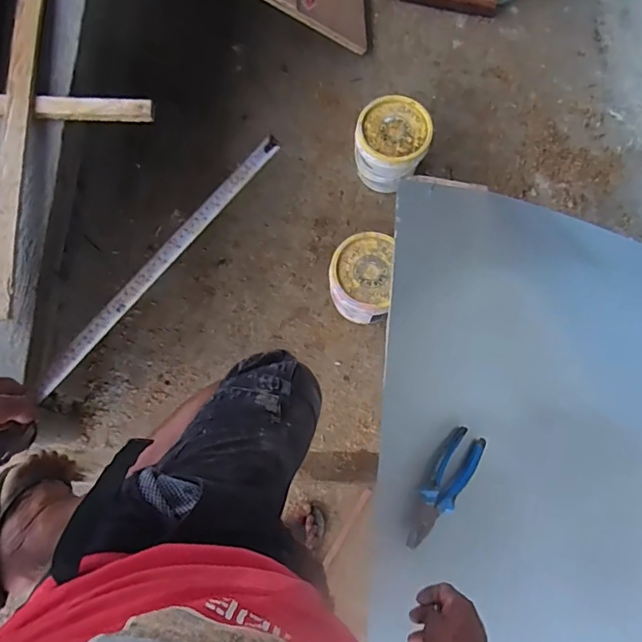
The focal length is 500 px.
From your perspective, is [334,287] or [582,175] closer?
[334,287]

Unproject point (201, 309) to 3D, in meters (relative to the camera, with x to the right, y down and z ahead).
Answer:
(-0.337, -0.033, 1.415)

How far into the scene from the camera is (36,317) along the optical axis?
0.923 meters

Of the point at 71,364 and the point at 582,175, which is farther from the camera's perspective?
the point at 582,175

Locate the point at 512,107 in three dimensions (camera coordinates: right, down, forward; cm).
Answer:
(59.9, -66.8, 156.3)

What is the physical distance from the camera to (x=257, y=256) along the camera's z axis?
1.464 m

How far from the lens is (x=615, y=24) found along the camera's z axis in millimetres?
1671

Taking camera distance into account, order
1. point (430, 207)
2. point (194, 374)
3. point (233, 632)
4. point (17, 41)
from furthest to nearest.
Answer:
point (194, 374), point (17, 41), point (430, 207), point (233, 632)

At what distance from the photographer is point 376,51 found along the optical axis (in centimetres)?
163.5

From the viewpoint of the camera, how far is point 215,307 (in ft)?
4.646

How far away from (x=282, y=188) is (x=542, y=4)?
1073 millimetres

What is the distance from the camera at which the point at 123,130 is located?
1396 mm

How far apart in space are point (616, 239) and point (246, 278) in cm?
92.4

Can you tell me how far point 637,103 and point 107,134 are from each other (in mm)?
1599

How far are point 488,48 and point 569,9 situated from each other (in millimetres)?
320

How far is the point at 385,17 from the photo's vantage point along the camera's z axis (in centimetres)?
163.3

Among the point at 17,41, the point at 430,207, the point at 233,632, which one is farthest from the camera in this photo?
the point at 17,41

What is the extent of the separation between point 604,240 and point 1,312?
115.5 centimetres

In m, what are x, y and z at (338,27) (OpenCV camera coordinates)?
(0.054, -0.891, 1.518)

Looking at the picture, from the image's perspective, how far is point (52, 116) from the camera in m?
0.977

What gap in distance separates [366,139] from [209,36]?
60.3 centimetres

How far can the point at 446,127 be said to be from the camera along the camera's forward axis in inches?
61.20

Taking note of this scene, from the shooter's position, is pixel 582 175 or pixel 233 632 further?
pixel 582 175
